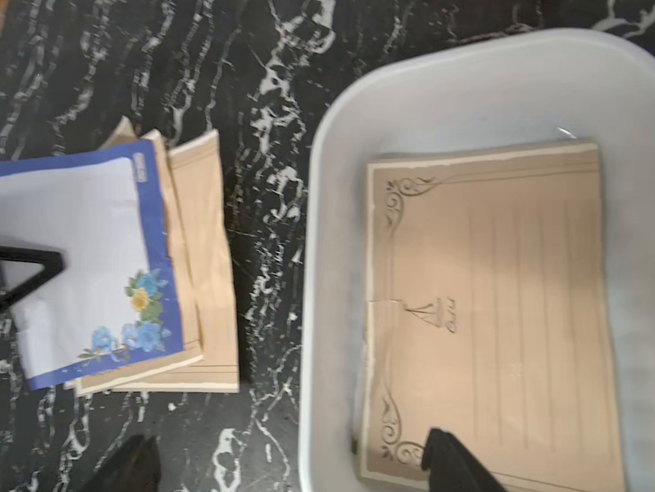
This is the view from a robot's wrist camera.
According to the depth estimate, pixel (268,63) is 32.5 cm from the camera.
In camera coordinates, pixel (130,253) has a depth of 30.3 cm.
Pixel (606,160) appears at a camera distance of 21.8 cm.
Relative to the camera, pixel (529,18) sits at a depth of 25.8 cm.
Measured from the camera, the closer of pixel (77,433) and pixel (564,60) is pixel (564,60).
